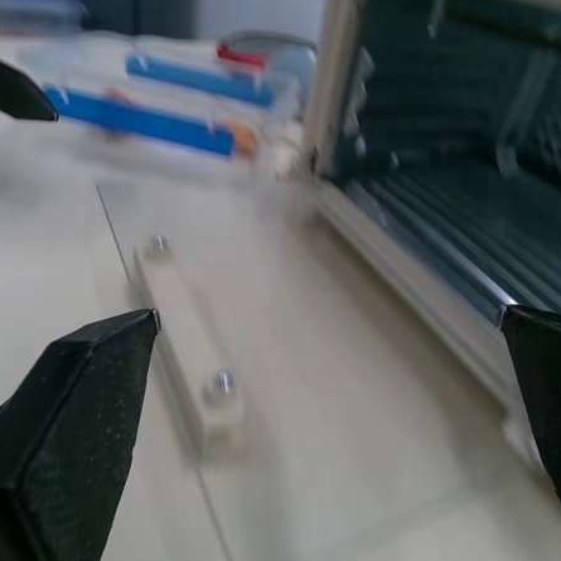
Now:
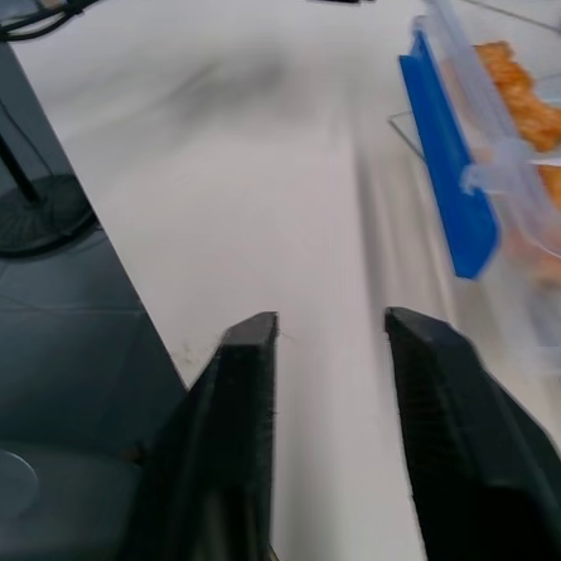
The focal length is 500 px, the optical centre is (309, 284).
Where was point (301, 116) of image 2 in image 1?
[41, 183]
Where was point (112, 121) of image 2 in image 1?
out of view
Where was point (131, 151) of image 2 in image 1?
out of view
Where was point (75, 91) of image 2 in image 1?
out of view
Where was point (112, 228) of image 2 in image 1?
out of view
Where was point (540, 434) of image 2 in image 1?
on the gripper
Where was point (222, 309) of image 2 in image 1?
out of view
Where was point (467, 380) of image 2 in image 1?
on the gripper
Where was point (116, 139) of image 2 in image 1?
out of view
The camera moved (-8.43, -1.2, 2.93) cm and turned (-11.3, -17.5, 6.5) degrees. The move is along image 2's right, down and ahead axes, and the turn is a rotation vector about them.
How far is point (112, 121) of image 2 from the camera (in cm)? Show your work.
Match in image 1: out of view, so can't triangulate
Estimated depth ≈ 37.4 cm
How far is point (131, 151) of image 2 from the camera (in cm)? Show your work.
Match in image 1: out of view, so can't triangulate
Estimated depth ≈ 34.4 cm
